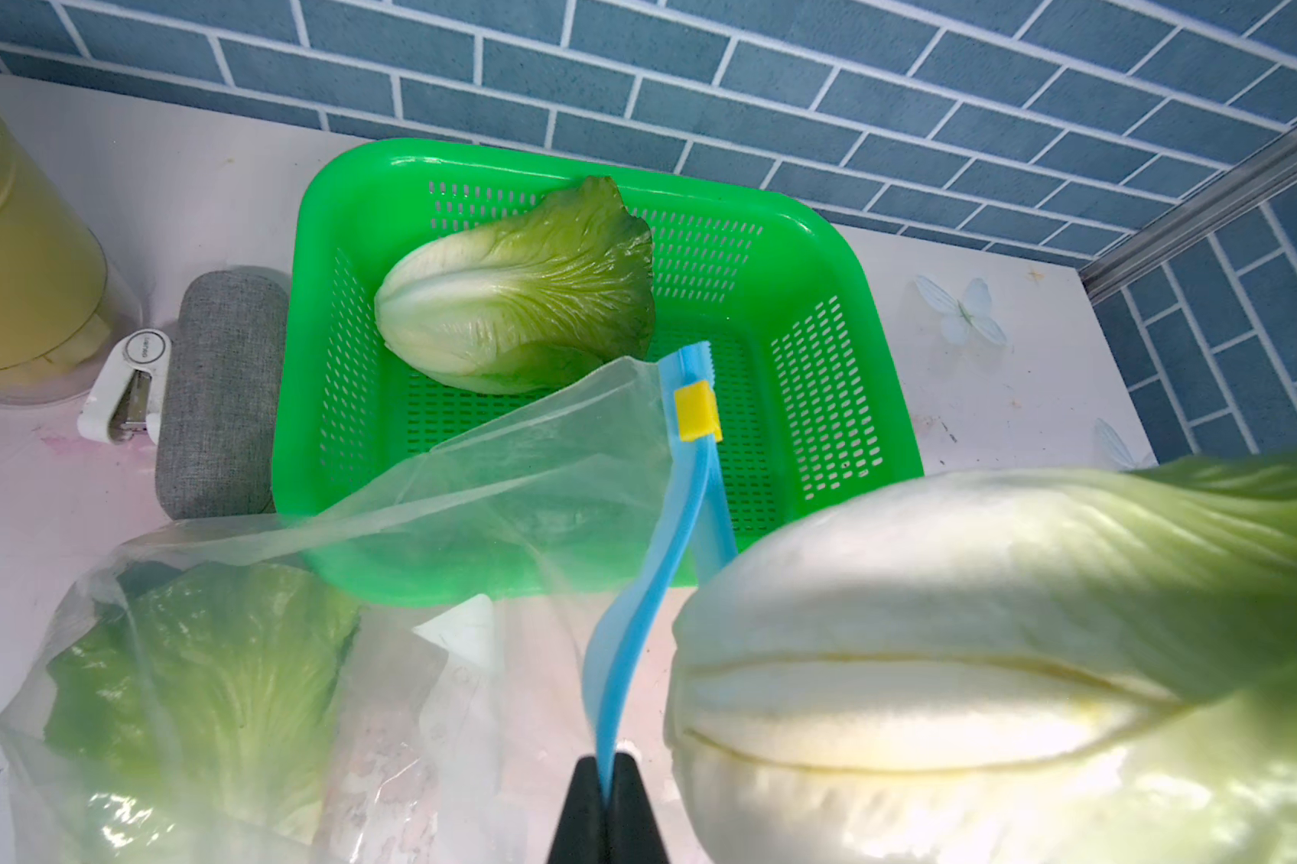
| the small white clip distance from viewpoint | 0.302 m. |
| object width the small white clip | 0.039 m. |
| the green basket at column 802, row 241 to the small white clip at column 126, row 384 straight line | 0.444 m. |
